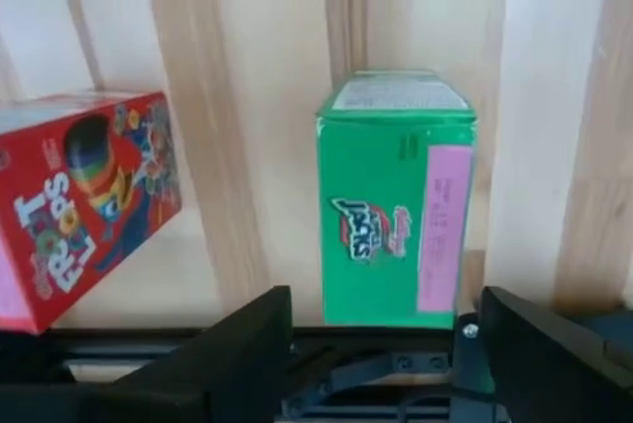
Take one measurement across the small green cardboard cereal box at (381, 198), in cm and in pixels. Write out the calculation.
Real span ~ 4.3 cm
Opposite edges: (319, 196), (469, 201)
Span in pixels = sqrt((469 - 319)**2 + (201 - 196)**2) = 150 px
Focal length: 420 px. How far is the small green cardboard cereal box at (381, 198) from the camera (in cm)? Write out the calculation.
Distance from the camera = focal length * real span / span in pixels = 420 * 4.3 / 150 = 12.0 cm
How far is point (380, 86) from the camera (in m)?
0.155
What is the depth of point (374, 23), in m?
0.208
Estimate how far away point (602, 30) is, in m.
0.201
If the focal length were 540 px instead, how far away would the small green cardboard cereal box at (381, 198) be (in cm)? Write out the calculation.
Distance from the camera = focal length * real span / span in pixels = 540 * 4.3 / 150 = 15.5 cm
